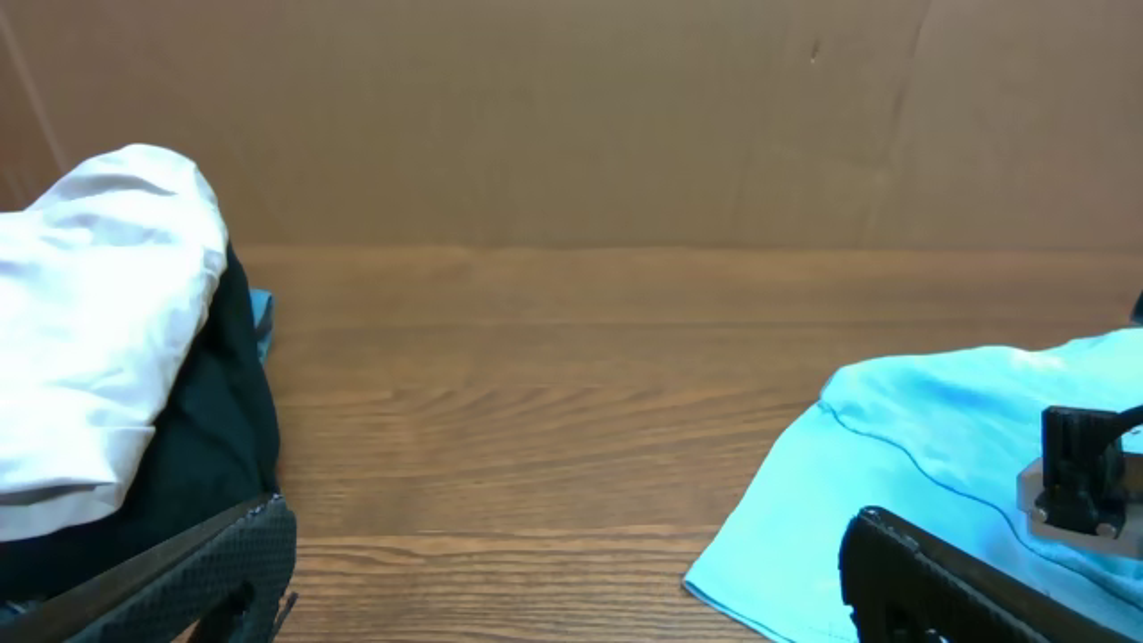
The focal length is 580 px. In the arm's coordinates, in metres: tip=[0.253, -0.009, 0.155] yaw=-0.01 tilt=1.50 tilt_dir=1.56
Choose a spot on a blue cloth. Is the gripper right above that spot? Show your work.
Blue cloth: pixel (915, 440)
Going straight down, the gripper lands: below the picture
Error right in the picture ≈ 0.216 m
Error up in the picture ≈ 0.206 m
Picture right, in the arm's axes = (cos(yaw), sin(yaw)) = (cos(-0.01), sin(-0.01)) = (1.000, -0.010)
Picture up, in the arm's axes = (-sin(yaw), cos(yaw)) = (0.010, 1.000)
Move = error right · picture right + error up · picture up = 0.216 · (1.000, -0.010) + 0.206 · (0.010, 1.000) = (0.218, 0.204) m
Target = tip + move = (0.253, -0.009) + (0.218, 0.204) = (0.471, 0.195) m
Distance to move = √(0.218² + 0.204²) = 0.299 m
Lined up (within 0.02 m)? 0.299 ≥ 0.02, so no
